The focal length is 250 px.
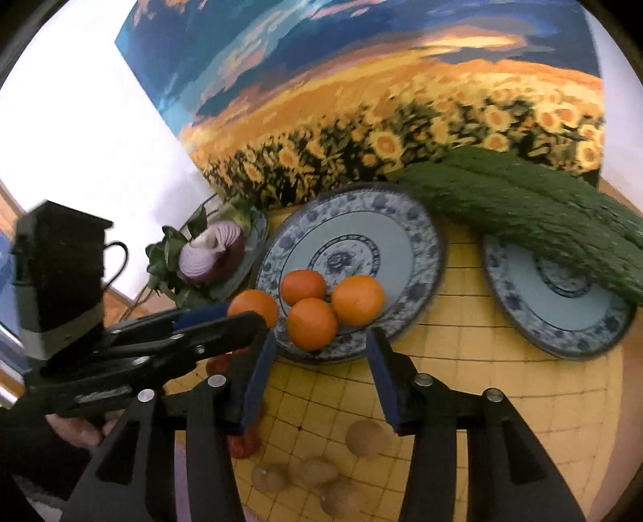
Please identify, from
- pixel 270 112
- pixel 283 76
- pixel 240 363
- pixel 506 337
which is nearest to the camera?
pixel 240 363

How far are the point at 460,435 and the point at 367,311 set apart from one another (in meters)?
0.100

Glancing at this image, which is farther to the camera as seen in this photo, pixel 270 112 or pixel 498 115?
pixel 270 112

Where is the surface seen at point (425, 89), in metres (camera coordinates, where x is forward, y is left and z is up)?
(0.142, -0.080, 0.140)

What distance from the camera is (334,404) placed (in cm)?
15.0

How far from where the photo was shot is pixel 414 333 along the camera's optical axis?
0.154 meters

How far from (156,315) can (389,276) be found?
179 mm

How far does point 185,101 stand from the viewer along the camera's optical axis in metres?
0.220

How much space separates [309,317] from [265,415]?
9.4cm

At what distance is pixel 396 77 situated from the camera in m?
0.144

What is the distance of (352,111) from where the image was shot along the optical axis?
7.28 inches

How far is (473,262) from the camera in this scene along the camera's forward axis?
0.519 ft

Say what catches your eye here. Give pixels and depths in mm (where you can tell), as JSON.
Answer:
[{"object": "bumpy cucumber", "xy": [534, 217]}, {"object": "yellow grid mat", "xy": [482, 381], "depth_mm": 114}, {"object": "plate", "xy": [385, 237], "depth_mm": 203}]

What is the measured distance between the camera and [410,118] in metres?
0.169

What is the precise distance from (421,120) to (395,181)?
2.83 inches

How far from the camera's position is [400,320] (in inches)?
5.92

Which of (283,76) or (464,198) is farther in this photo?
(283,76)

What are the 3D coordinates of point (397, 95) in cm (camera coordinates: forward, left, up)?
(15.7, -6.1, 14.0)
